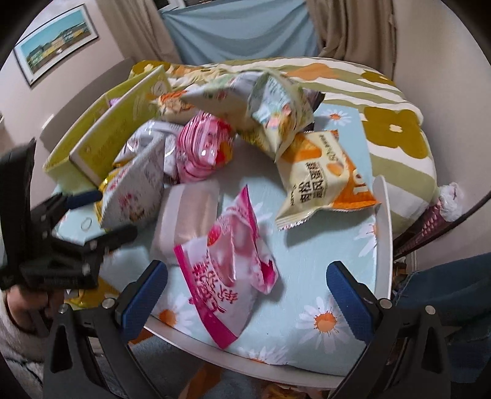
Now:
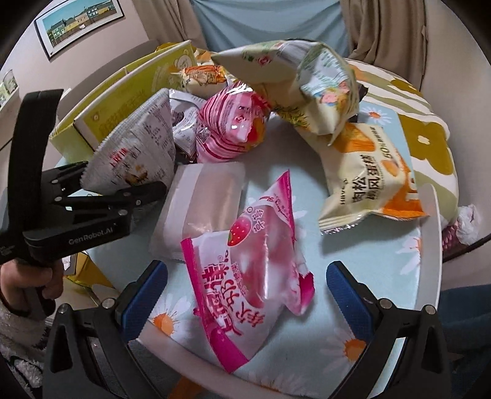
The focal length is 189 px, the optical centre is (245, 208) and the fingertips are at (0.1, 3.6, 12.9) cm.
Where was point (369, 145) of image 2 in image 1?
[316, 152]
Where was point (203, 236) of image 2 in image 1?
[190, 242]
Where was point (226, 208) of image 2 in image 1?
[206, 218]
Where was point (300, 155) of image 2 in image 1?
[265, 166]
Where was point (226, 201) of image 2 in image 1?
[205, 213]
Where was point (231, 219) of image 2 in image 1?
[210, 226]
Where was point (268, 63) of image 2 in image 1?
[224, 98]
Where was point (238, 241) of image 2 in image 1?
[213, 242]
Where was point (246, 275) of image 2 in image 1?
[221, 266]
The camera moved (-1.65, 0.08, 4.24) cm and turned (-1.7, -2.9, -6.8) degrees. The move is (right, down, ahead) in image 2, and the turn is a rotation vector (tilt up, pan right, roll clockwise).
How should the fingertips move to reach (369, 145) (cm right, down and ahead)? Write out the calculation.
Same point in image 1: (316, 152)
Lens distortion: too large to triangulate
Depth by eye ≈ 12.4 cm
Right of the camera ≈ 10.2 cm
Down from the camera ≈ -5.3 cm
From the fingertips = (right, down, depth) − fingertips = (10.2, -5.3, 12.4) − (0.1, 3.6, 12.9) = (10.1, -8.9, -0.5) cm
Between the fingers? no
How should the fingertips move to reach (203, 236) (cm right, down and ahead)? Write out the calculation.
Same point in image 1: (190, 242)
Lens distortion: small
With the camera's turn undone = (190, 242) rotated by (1.7, 2.9, 6.8) degrees = (197, 230)
Disparity in x = 197 − 203 = -6 px, too small to triangulate
Depth by eye ≈ 12.8 cm
Right of the camera = (x − centre x) × depth ÷ focal length = (203 − 245) × 12.8 ÷ 189 = -2.8 cm
Down from the camera = (y − centre y) × depth ÷ focal length = (236 − 208) × 12.8 ÷ 189 = 1.9 cm
From the fingertips = (right, down, depth) − fingertips = (-2.8, 1.9, 12.8) − (0.1, 3.6, 12.9) = (-2.9, -1.7, -0.1) cm
Between the fingers? maybe
